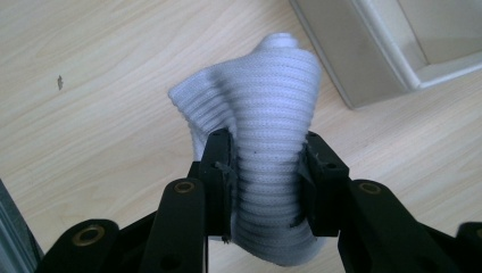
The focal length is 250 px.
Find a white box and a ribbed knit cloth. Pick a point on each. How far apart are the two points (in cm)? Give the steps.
White box: pixel (396, 46), depth ≈ 17.7 cm
Ribbed knit cloth: pixel (250, 96), depth ≈ 9.5 cm
Offset in the image plane ≈ 12.0 cm
Depth offset = 17.7 - 9.5 = 8.2 cm
Distance = √(offset in the image plane² + depth offset²) = √(12.0² + 8.2²) = 14.5 cm
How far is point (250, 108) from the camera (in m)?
0.095
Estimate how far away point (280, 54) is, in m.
0.093
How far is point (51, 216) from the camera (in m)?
0.276
